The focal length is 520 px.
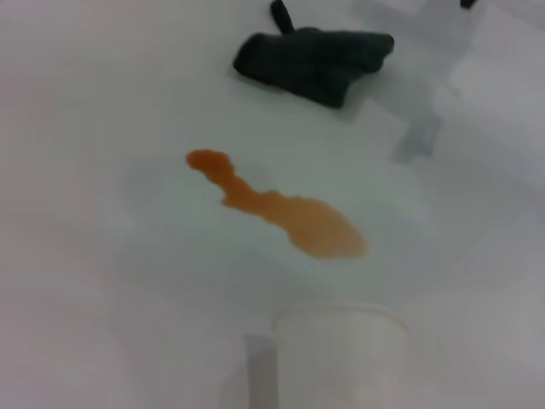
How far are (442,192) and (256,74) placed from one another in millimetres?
180

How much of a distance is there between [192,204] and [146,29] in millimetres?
194

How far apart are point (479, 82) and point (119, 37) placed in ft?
1.13

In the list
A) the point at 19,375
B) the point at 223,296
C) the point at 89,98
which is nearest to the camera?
the point at 19,375

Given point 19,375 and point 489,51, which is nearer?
point 19,375

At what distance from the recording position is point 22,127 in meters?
0.37

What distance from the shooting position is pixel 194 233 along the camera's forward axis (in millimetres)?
344

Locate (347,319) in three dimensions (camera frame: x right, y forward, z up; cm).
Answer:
(4.9, 32.1, -6.9)

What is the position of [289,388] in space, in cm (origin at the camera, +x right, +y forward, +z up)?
(1.2, 29.3, -10.2)

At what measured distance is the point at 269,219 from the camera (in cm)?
36.3

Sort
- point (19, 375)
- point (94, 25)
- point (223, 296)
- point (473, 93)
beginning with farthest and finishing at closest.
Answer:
point (473, 93)
point (94, 25)
point (223, 296)
point (19, 375)

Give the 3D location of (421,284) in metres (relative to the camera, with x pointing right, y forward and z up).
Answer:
(0.106, 0.356, -0.053)

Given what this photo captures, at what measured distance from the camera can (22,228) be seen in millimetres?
322

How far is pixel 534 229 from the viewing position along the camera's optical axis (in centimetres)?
41.0

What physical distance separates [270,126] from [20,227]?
199mm

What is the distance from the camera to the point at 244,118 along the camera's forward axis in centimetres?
42.1

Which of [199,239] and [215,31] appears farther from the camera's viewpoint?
[215,31]

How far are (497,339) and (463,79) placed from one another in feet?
0.91

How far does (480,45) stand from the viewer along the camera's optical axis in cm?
55.9

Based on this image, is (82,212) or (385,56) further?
(385,56)

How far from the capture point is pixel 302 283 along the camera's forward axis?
0.34 m

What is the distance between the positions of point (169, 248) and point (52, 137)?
12.2 centimetres

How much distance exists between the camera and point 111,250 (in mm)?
324
